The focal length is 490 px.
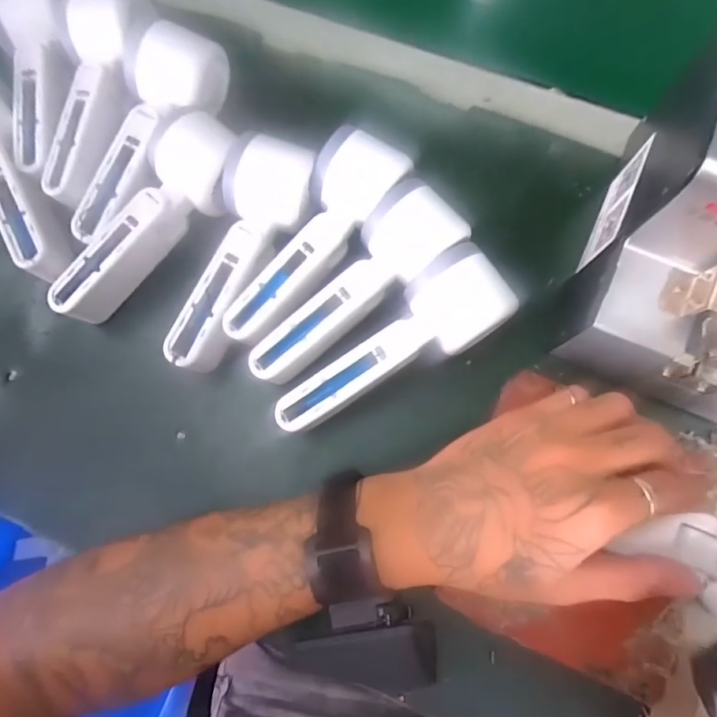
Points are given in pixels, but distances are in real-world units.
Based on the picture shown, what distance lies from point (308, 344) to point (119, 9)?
27.5 centimetres

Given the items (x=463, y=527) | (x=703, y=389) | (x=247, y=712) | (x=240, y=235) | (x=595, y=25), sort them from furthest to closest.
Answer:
(x=595, y=25), (x=247, y=712), (x=240, y=235), (x=703, y=389), (x=463, y=527)

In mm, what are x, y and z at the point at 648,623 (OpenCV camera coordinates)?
(159, 144, 263)

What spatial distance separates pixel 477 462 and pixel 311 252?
0.546ft

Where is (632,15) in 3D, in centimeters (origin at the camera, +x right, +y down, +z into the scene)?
(31.1, -38.9, 53.4)

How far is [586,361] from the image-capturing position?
311 mm

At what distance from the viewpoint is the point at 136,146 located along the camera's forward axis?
1.086 feet

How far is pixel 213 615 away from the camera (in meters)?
0.251

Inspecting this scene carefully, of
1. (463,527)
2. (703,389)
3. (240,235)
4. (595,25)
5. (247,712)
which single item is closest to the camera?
(463,527)

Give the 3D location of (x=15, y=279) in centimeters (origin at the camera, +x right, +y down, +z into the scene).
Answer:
(-23.6, -5.5, 34.2)

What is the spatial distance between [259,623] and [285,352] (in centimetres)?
14.9

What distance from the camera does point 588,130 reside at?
36.0cm

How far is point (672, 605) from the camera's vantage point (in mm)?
264

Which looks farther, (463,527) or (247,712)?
(247,712)

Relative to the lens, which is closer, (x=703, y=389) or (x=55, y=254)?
(x=703, y=389)

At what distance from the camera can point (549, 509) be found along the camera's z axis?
0.219 metres

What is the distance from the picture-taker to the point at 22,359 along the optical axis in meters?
0.347

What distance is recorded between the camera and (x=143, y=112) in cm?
33.3

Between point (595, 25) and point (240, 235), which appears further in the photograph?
point (595, 25)

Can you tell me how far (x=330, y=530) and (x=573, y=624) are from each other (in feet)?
0.480

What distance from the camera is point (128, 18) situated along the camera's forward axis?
34.2 cm

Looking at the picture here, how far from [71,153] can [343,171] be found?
0.600 ft

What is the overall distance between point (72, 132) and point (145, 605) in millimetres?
301
